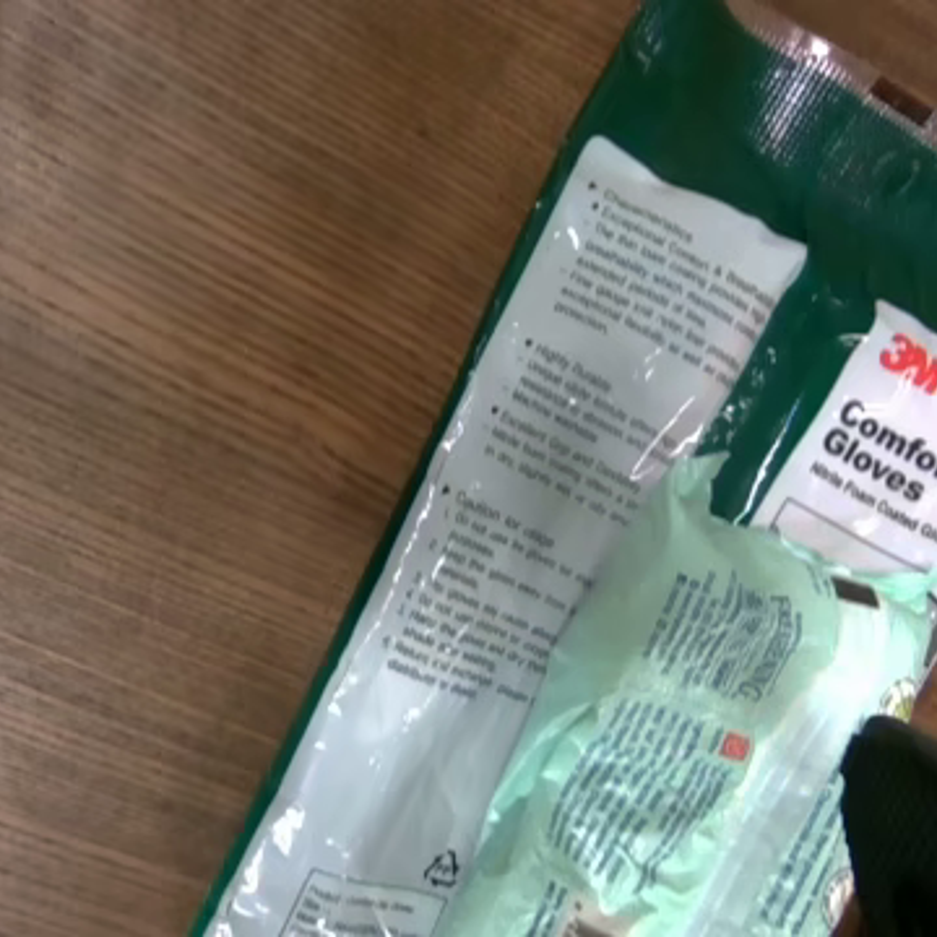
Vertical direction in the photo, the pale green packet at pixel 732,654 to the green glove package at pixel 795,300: up.
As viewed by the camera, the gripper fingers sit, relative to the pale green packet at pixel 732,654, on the left.
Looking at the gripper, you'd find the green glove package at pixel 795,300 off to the right in this shot.
